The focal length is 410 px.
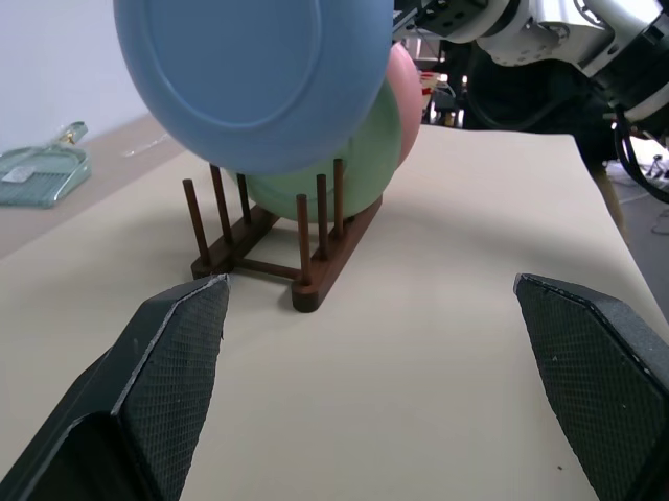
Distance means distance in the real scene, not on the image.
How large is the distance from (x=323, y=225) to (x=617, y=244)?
0.955 feet

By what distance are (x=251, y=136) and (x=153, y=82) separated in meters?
0.067

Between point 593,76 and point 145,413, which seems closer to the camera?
point 145,413

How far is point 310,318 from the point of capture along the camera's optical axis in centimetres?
31.4

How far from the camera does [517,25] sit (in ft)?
0.975

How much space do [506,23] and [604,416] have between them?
0.310 metres

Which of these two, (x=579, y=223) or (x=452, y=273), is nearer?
(x=452, y=273)

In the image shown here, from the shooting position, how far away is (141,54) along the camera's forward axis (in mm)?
238

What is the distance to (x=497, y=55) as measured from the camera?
32.7 centimetres

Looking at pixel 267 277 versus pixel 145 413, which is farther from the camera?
pixel 267 277

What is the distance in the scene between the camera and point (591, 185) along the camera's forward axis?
0.518 meters

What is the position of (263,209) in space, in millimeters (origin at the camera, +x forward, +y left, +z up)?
(414, 71, 44)

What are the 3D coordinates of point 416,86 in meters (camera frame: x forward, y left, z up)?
(0.359, -0.071, 0.146)

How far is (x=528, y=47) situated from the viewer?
314 millimetres

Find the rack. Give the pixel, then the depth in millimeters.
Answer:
[302, 244], 301 millimeters

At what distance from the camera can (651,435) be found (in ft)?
0.197

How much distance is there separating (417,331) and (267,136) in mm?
171

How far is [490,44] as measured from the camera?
12.47 inches
